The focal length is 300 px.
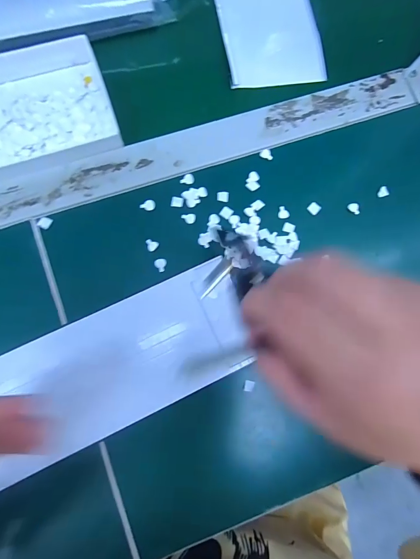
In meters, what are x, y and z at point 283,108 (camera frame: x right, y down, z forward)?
(0.072, -0.165, 0.294)

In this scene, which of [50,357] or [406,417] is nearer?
[406,417]

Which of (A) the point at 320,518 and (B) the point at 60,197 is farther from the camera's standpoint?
(A) the point at 320,518

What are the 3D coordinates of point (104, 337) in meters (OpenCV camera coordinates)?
(-0.090, 0.049, 0.260)

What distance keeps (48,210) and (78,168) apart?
4.5 centimetres

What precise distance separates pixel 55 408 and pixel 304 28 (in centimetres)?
42.8

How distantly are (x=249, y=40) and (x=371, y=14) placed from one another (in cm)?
23.0

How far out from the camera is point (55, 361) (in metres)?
0.250

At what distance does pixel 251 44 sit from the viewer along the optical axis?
0.996 ft

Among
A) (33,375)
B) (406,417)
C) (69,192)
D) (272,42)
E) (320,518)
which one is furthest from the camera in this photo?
(320,518)

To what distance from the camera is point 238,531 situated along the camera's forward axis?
276 millimetres

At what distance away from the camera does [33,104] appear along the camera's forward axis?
278 mm

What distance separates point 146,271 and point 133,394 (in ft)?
0.346

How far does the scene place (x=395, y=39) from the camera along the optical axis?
15.35 inches

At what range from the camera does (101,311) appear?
0.262 metres

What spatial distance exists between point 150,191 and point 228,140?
88 millimetres

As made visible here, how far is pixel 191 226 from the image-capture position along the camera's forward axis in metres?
0.274

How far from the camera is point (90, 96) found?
0.285 m

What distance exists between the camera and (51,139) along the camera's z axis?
10.87 inches

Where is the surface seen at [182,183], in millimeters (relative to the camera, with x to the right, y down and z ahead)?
(-25, -88, 277)

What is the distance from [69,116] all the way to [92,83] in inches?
1.61

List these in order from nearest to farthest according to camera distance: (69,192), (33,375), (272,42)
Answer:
1. (33,375)
2. (69,192)
3. (272,42)

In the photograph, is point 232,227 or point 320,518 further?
point 320,518
